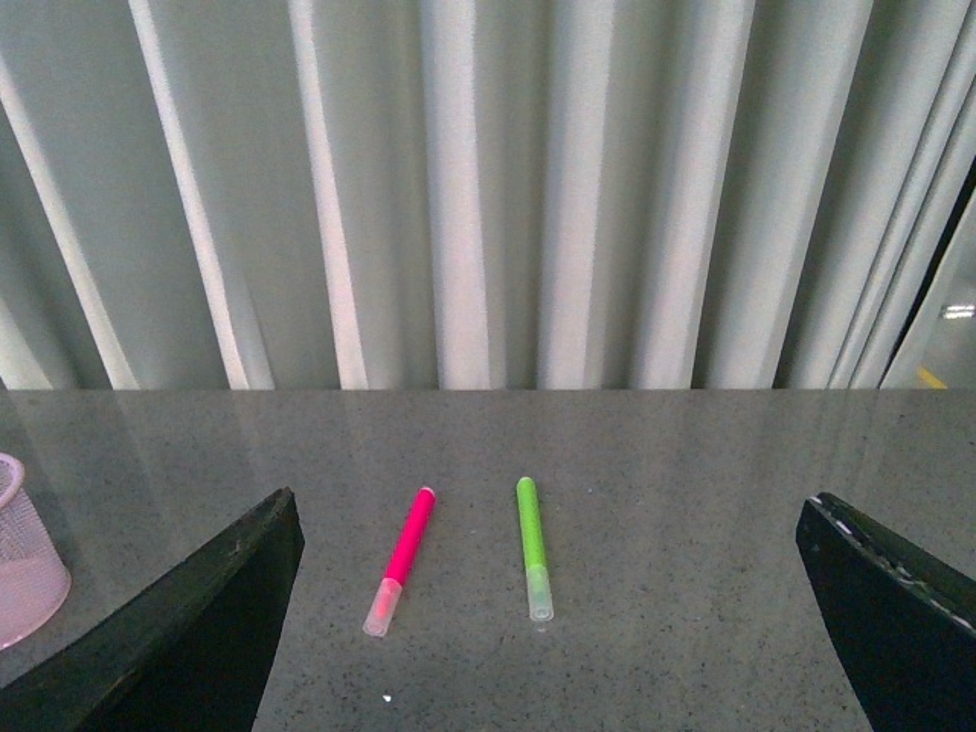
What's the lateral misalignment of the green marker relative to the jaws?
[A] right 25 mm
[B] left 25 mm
[A]
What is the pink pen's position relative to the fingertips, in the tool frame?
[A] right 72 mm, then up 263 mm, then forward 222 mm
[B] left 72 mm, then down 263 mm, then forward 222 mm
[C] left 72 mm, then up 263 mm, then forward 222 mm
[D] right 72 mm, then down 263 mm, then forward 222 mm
[B]
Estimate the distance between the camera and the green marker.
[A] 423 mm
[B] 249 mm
[A]
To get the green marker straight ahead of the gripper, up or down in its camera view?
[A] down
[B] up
[A]
